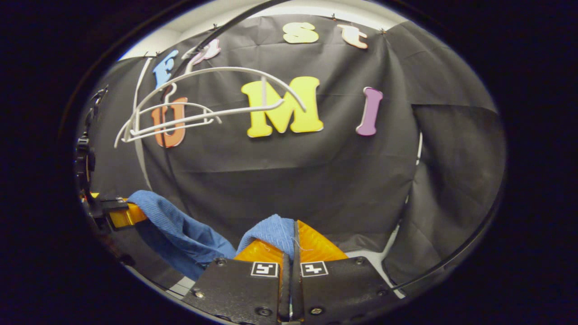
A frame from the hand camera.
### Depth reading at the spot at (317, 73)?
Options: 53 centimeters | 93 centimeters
53 centimeters

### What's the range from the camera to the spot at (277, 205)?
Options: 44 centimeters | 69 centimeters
69 centimeters

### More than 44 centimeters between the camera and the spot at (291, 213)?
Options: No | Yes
Yes

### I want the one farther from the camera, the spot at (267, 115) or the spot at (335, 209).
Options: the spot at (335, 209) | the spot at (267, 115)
the spot at (335, 209)

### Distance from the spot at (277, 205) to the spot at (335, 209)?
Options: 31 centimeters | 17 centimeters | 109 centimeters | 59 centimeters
31 centimeters

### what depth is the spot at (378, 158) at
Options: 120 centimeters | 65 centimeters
65 centimeters

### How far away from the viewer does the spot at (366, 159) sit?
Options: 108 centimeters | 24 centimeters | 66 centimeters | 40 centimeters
66 centimeters

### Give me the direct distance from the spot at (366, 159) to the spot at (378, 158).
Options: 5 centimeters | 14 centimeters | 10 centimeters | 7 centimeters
7 centimeters

